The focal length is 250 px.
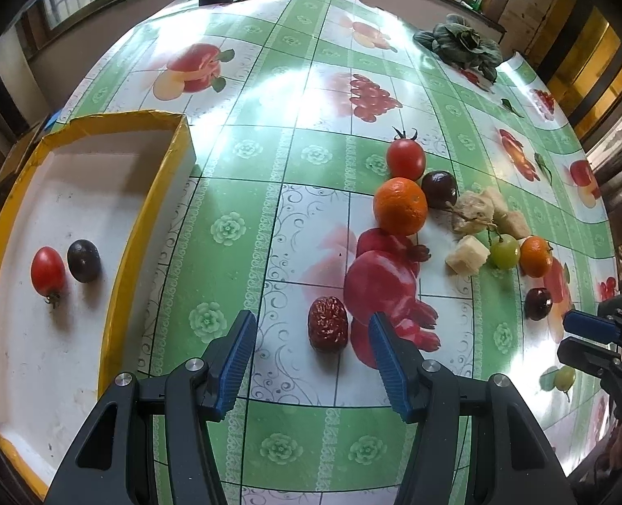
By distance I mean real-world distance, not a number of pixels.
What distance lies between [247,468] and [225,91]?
299 millimetres

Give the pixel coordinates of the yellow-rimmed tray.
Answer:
(122, 252)

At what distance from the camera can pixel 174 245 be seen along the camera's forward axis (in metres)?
0.14

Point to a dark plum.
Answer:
[83, 261]

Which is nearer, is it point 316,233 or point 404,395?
point 404,395

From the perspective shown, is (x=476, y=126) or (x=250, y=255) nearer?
(x=250, y=255)

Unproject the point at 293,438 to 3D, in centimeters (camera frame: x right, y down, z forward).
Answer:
(-1.0, 10.1, 11.0)

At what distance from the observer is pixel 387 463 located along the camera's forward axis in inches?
4.18

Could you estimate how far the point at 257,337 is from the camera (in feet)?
0.43

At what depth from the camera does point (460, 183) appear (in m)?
0.19

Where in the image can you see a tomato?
[48,270]

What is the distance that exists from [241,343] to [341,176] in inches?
5.19

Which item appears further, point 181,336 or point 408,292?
point 408,292

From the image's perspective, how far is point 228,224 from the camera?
153 mm

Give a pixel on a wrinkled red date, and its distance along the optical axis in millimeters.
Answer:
[328, 324], 121 millimeters

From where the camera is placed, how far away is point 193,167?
0.17 meters

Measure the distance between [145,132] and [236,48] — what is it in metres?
0.16

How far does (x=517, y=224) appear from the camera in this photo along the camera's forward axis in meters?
0.16

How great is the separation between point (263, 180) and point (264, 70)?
0.15 m

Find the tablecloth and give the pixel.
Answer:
(249, 186)

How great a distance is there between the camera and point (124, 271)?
3.62 inches

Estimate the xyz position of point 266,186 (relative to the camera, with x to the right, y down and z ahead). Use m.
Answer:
(-0.030, -0.045, 0.166)
